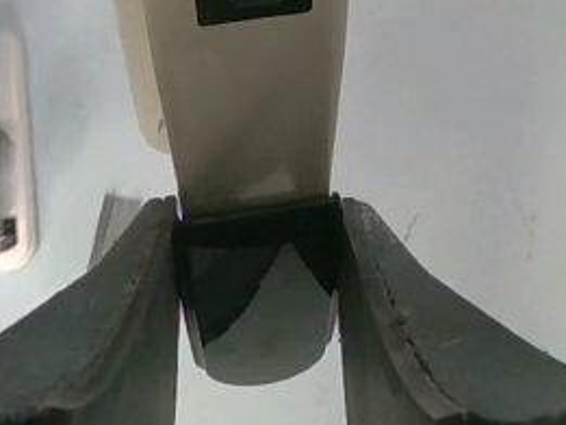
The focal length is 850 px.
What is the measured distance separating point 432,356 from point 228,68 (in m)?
0.05

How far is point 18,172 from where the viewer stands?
1.155 feet

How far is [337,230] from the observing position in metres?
0.14

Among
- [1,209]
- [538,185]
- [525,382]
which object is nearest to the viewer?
[525,382]

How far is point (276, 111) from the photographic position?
123 millimetres

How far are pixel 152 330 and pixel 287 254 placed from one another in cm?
4.8

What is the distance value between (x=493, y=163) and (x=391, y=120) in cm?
3.9

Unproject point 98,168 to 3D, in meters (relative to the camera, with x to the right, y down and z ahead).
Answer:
(-0.075, -0.018, 0.346)

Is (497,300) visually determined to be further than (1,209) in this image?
No

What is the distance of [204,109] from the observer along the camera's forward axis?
0.12 m

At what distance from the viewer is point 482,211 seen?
28.1 cm

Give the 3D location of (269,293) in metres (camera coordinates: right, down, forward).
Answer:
(-0.002, 0.013, 0.146)

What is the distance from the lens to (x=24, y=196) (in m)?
0.35

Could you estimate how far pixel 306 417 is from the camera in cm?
30.0

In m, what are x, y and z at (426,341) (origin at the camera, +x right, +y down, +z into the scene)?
(0.014, 0.013, 0.087)

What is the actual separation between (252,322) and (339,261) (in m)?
0.02

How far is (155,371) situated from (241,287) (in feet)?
0.14

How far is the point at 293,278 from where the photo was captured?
0.14m

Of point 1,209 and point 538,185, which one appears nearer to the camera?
point 538,185

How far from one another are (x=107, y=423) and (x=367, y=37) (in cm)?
24.9

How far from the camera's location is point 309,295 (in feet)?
0.49

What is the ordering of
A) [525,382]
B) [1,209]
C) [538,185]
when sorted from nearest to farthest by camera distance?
[525,382], [538,185], [1,209]
